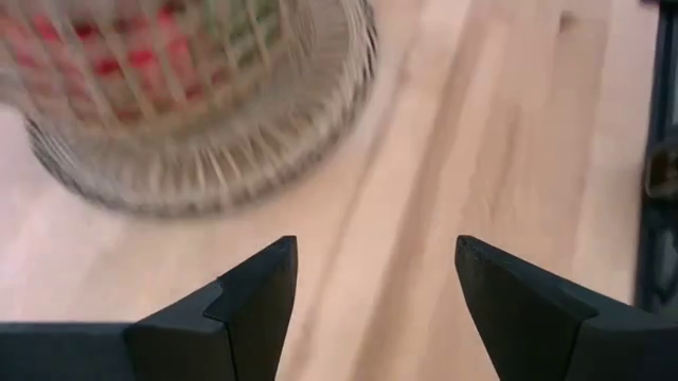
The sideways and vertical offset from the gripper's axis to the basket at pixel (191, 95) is 117 mm to the left and 38 mm up.
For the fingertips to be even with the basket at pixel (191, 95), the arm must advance 153 mm.
